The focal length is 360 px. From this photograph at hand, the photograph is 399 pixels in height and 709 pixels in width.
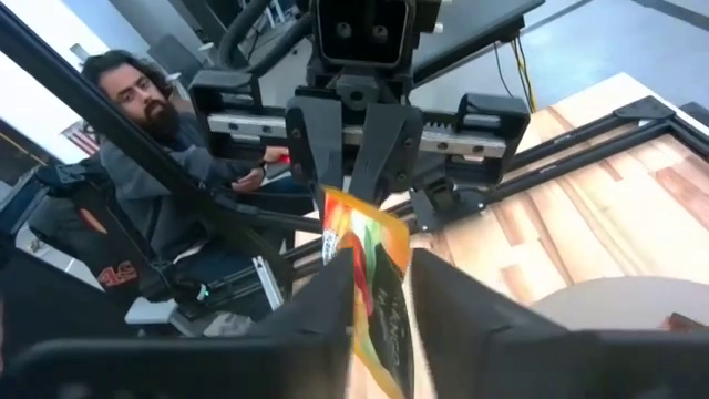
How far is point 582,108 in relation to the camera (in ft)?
2.240

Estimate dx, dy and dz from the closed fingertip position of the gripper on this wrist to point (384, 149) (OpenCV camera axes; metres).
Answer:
(0.006, -0.045, 0.069)

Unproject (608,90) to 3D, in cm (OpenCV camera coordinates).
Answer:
(49.2, -21.3, 67.9)

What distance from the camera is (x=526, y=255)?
0.554 meters

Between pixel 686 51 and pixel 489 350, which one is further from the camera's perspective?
pixel 686 51

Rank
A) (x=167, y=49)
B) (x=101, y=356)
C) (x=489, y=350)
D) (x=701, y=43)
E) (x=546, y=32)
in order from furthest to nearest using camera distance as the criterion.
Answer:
(x=167, y=49), (x=546, y=32), (x=701, y=43), (x=489, y=350), (x=101, y=356)

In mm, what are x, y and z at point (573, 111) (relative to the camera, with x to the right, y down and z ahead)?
(429, -175, 688)

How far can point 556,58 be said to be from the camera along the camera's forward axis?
2.135m

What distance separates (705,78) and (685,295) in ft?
5.744

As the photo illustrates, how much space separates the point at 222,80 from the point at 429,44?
30.16 inches

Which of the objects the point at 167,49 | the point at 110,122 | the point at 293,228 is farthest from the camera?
the point at 167,49

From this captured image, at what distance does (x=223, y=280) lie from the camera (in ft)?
2.795

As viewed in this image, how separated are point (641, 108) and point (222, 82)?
2.284 ft

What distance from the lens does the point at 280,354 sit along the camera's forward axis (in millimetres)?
35

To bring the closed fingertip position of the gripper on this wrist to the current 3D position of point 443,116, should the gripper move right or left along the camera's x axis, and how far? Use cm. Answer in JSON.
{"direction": "right", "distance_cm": 4.2}

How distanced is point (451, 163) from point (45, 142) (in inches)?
147.05

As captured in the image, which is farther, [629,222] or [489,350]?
[629,222]

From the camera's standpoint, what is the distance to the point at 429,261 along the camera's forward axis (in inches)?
3.66

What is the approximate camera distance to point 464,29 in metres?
0.809

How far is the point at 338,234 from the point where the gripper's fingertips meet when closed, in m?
0.026

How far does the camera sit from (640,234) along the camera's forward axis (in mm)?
495

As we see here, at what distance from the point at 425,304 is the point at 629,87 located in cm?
79.0

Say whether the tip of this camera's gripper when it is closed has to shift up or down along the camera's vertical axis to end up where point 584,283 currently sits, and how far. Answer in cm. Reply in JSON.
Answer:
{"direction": "down", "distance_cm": 9.3}

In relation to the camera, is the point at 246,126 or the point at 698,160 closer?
the point at 246,126

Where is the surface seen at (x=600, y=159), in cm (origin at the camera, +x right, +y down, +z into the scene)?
(42.0, -7.2, 59.8)

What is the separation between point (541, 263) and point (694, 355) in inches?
22.28

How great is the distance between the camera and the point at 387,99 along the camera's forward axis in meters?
0.201
